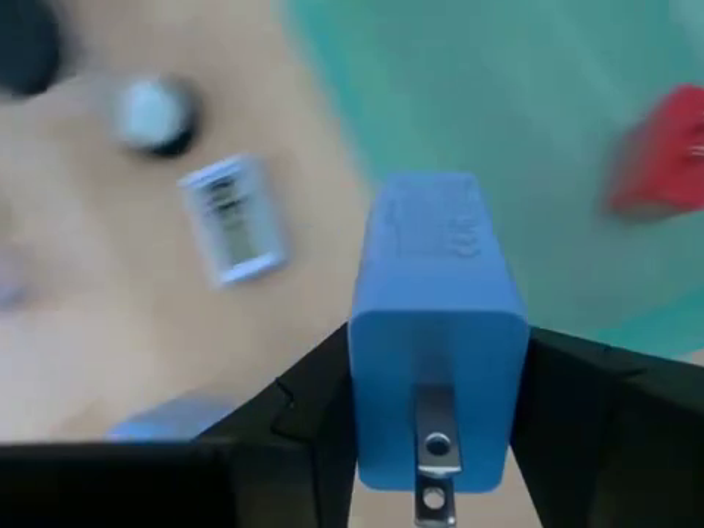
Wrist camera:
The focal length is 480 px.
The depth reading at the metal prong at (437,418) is 7.4cm.
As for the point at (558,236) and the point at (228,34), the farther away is the point at (228,34).
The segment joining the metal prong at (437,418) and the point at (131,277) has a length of 25.1cm.
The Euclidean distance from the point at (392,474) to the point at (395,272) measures 3.8cm.
